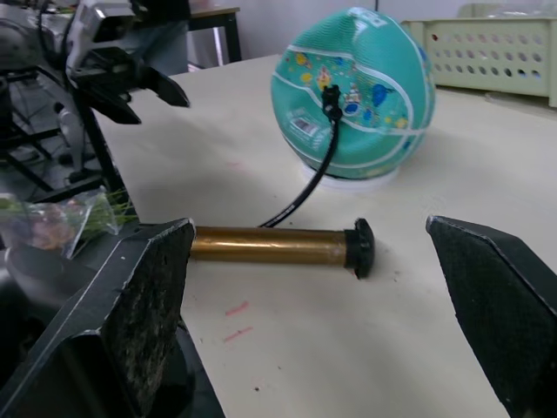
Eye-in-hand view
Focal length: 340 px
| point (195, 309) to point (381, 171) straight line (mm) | 217 |
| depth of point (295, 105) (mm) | 356 |
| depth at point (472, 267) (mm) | 80 |
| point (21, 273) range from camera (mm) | 362 |
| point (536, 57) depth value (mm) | 477 |
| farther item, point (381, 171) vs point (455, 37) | point (455, 37) |
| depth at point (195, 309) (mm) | 255 |
